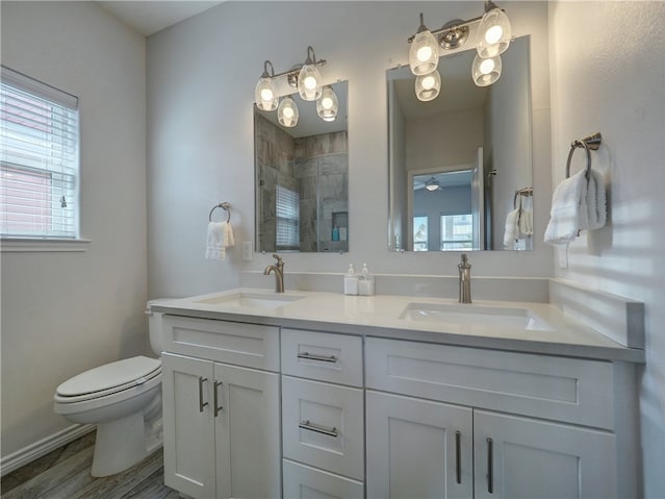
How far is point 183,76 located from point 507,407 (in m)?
2.54

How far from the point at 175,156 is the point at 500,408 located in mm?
2274

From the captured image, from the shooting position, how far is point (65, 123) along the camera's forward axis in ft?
5.72

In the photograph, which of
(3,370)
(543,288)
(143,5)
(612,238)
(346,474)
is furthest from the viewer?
(143,5)

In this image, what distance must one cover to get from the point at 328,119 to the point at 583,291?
1355 millimetres

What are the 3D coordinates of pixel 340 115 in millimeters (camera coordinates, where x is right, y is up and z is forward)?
(44, 728, 1568)

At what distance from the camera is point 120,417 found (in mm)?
1429

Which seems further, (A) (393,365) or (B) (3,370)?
(B) (3,370)

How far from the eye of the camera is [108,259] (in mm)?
1922

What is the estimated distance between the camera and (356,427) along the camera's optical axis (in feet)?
3.01

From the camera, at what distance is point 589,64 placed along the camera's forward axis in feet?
2.92

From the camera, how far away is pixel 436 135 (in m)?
1.38

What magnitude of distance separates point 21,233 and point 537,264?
2.57 metres

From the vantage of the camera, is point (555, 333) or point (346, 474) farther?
point (346, 474)

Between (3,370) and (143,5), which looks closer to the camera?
(3,370)

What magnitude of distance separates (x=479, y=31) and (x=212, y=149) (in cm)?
158

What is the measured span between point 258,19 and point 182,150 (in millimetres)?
961

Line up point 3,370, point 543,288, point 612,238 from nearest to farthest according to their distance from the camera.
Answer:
point 612,238, point 543,288, point 3,370

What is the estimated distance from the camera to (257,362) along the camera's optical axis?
106 centimetres

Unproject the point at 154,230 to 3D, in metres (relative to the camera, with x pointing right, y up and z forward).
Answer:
(-1.31, 0.14, 2.12)

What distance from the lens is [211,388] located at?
1148 mm

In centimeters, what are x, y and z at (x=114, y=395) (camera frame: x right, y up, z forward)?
(-104, -69, 138)

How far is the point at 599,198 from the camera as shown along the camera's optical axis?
79 cm
